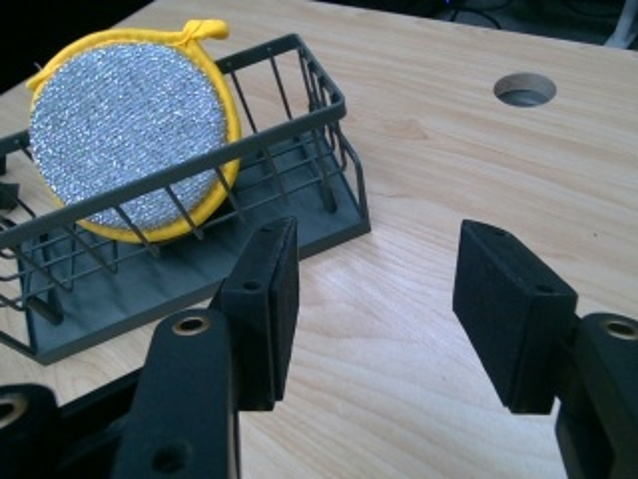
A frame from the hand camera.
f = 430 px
the spot at 88,340 depth (from camera) (meters)	0.282
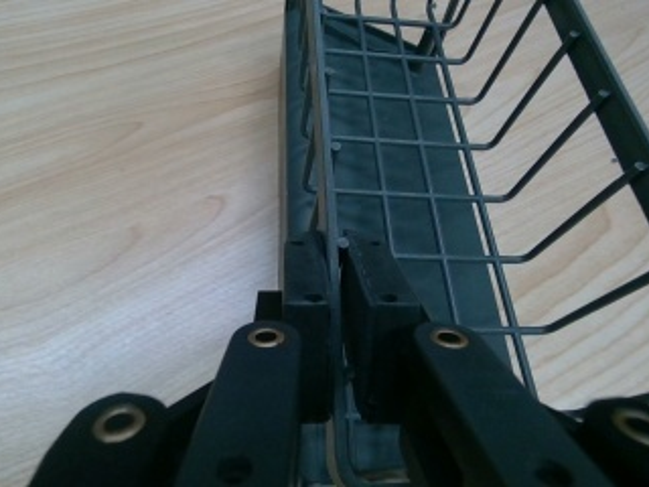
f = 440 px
the spot at 145,327 depth (from camera) (meters)	0.178
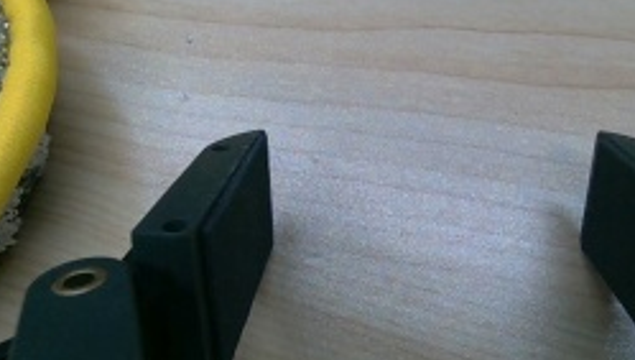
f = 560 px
the spot at 345,108 depth (from camera) (meters)	0.122
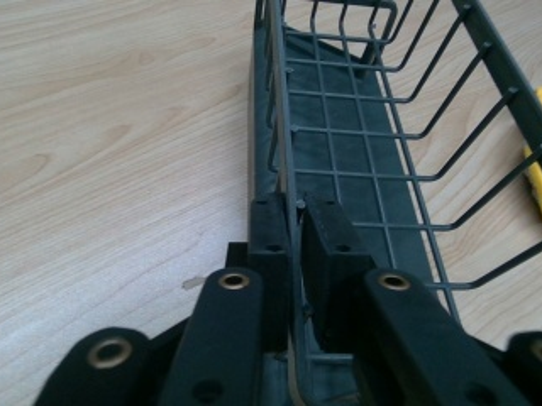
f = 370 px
the spot at 44,17 depth (from camera) (meters)	0.280
